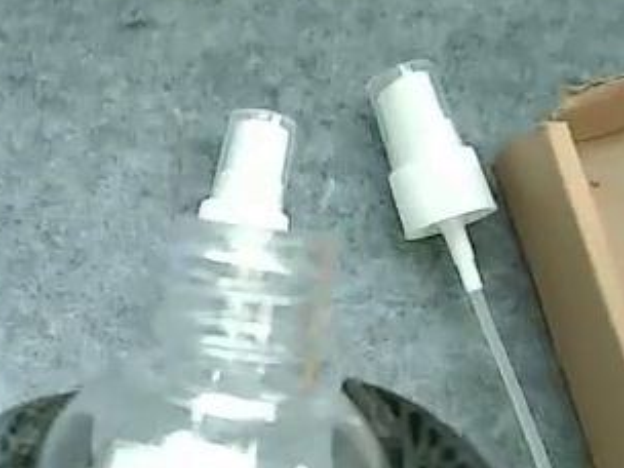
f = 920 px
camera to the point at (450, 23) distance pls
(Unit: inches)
Around 9.9 inches
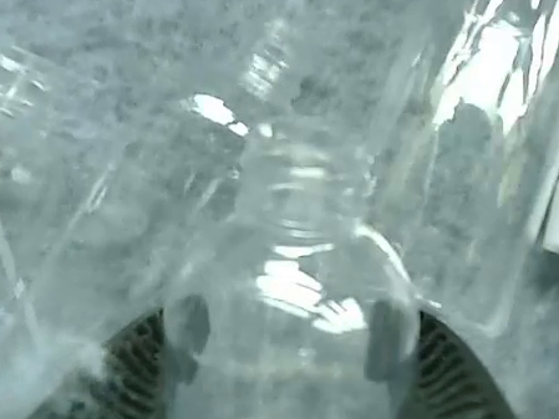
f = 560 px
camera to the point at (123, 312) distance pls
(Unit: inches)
Around 6.1 inches
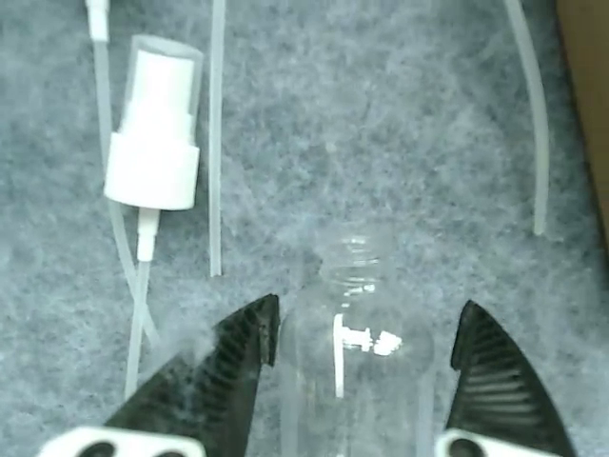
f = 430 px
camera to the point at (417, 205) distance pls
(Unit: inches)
Around 5.1 inches
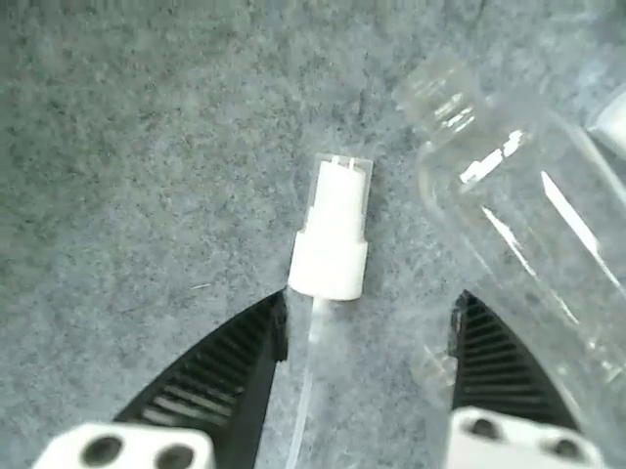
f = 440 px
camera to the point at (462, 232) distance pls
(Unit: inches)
Around 5.4 inches
